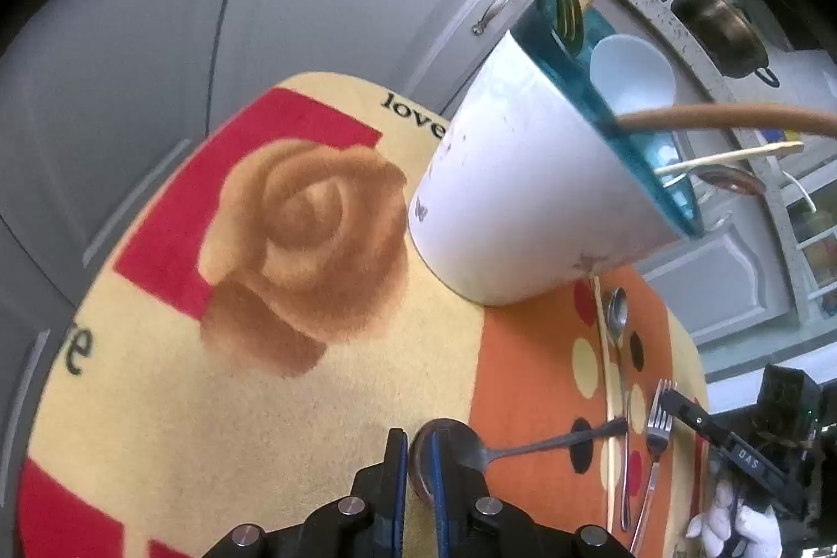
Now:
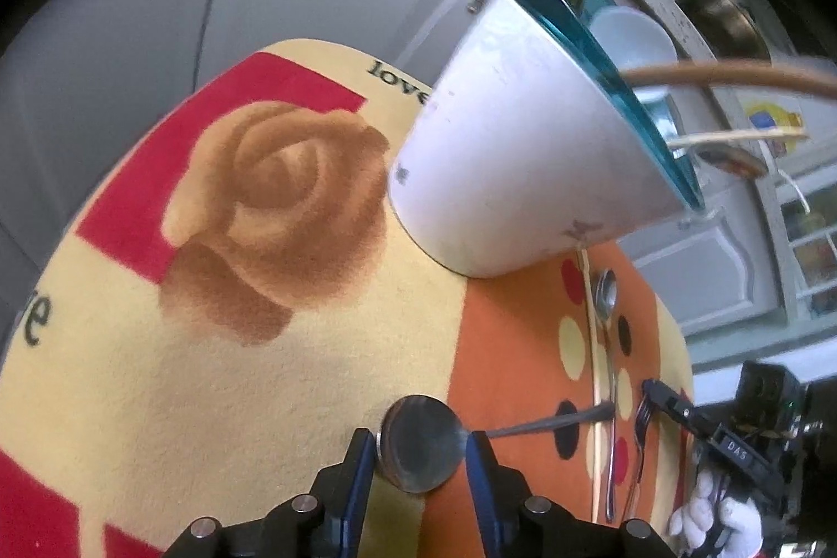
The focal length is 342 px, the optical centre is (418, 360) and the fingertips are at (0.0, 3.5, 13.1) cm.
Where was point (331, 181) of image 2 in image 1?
[354, 219]
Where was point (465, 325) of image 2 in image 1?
[483, 352]
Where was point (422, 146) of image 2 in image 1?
[439, 185]
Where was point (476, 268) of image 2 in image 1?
[493, 298]
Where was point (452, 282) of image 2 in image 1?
[470, 311]
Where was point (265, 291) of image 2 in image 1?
[300, 326]
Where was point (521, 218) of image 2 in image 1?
[532, 254]
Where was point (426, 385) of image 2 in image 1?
[449, 409]
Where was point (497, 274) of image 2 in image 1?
[512, 302]
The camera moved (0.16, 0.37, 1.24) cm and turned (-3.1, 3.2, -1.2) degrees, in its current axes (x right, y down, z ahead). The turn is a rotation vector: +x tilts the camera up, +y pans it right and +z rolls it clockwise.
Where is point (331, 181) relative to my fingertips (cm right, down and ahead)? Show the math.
Match in image 1: (354, 219)
Lens distortion: too large to triangulate
Depth by eye ≈ 13.9 cm
Right of the camera ≈ -4.0 cm
Down from the camera ≈ -8.3 cm
From the fingertips = (right, down, depth) - fingertips = (-4.0, -8.3, 13.9) - (0.0, 3.5, 13.1) = (-4.0, -11.8, 0.8) cm
Between the fingers? no
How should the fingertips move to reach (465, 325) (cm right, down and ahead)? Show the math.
Match in image 1: (483, 352)
Lens distortion: small
With the camera's turn undone = (483, 352) rotated by (3.1, -3.2, 1.2) degrees = (464, 335)
Parallax in y = 335 - 325 = 10 px
Pixels from centre = 335 - 360 = -25 px
Depth = (focal length * move down - pixels from centre * move ahead) / parallax = (342 * 0.37 - (-25) * 1.24) / 10 = (126.54 - (-31)) / 10 = 157.54 / 10 = 15.8 cm
Right of the camera = (x - centre x) * depth / focal length = (465 - 418) * 15.8 / 342 = 2.2 cm
Down from the camera = (y - centre y) * depth / focal length = (325 - 360) * 15.8 / 342 = -1.6 cm
From the fingertips = (right, down, depth) - fingertips = (2.2, -1.6, 15.8) - (0.0, 3.5, 13.1) = (2.2, -5.1, 2.7) cm
Between the fingers? no
